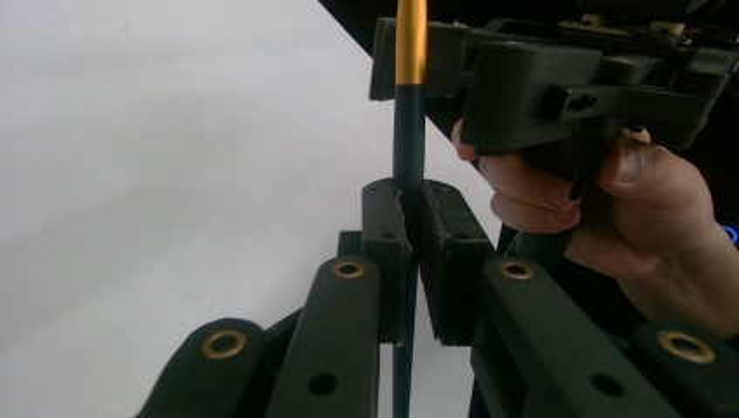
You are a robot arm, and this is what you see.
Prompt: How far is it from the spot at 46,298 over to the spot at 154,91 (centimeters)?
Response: 13.7

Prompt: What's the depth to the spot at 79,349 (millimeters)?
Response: 138

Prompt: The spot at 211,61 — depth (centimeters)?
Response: 27.7

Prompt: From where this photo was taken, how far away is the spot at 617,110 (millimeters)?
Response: 103

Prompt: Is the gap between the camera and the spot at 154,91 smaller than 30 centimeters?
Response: Yes

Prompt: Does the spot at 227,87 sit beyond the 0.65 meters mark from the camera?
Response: No

